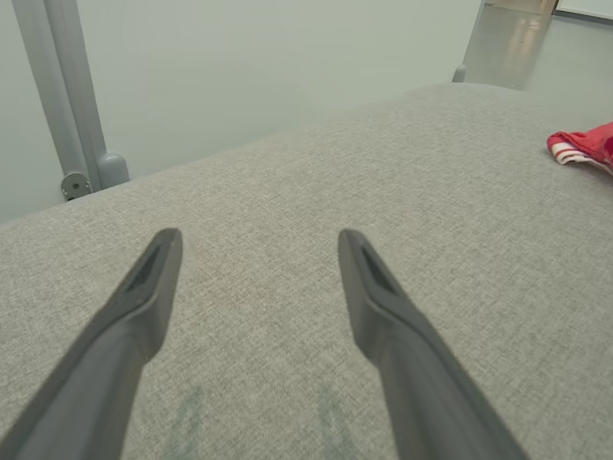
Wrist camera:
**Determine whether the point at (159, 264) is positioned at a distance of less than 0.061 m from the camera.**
Nope.

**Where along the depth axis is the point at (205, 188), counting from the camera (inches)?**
About 10.4 in.

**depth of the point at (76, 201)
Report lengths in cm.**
About 24.5 cm.

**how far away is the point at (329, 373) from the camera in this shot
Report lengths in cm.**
About 15.3 cm.

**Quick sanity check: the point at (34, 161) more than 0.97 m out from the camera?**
Nope.

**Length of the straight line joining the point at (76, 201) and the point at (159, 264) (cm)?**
About 20.2 cm.

